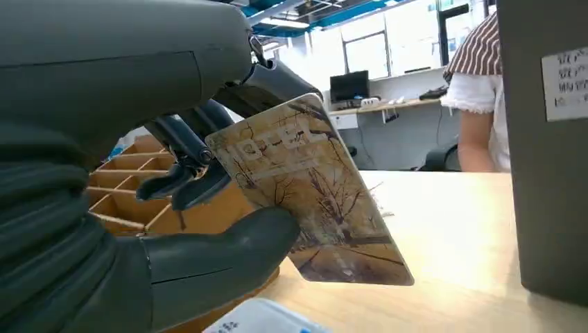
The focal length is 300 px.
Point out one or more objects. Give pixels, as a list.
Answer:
- card (313,194)
- monitor (349,87)

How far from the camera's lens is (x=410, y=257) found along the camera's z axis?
28.6 cm

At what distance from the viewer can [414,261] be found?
27.7 centimetres
